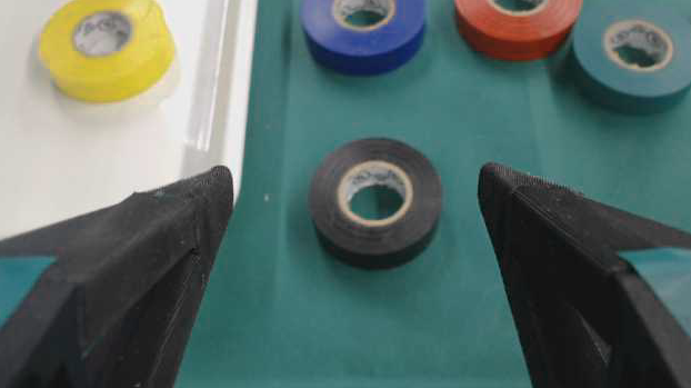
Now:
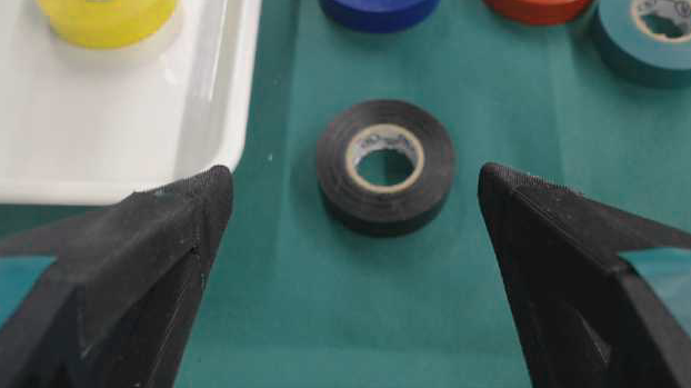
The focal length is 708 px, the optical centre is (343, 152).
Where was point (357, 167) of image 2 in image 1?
[349, 203]
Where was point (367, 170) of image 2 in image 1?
[358, 206]
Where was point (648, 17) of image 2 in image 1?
[621, 48]
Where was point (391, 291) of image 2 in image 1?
[386, 321]
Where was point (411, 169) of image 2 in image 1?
[401, 203]
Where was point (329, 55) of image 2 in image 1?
[319, 98]
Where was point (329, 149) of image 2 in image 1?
[322, 187]
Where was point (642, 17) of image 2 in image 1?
[615, 49]
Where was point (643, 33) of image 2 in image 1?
[617, 64]
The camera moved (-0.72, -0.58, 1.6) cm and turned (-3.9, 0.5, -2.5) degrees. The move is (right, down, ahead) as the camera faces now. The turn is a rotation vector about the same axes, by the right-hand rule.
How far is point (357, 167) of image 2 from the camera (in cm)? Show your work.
Same point in image 1: (349, 203)
Lens distortion: small
With the camera's turn undone = (349, 203) rotated by (3.9, -0.5, 2.5) degrees = (342, 155)
Disparity in x = 342 - 357 = -15 px
Pixels from centre = 342 - 343 = -1 px
Depth = (focal length * move right - pixels from centre * move ahead) / disparity = (708 * (-0.72) - (-1) * 1.6) / (-15) = (-509.76 - (-1.6)) / (-15) = -508.16 / (-15) = 33.9 cm
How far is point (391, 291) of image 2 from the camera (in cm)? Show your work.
Same point in image 1: (386, 321)
Lens distortion: small
With the camera's turn undone = (386, 321) rotated by (3.9, -0.5, 2.5) degrees = (373, 272)
Disparity in y = 272 - 291 = -19 px
Pixels from centre = 272 - 152 = 120 px
Depth = (focal length * move down - pixels from centre * move ahead) / disparity = (708 * (-0.58) - 120 * 1.6) / (-19) = (-410.64 - 192) / (-19) = -602.64 / (-19) = 31.7 cm
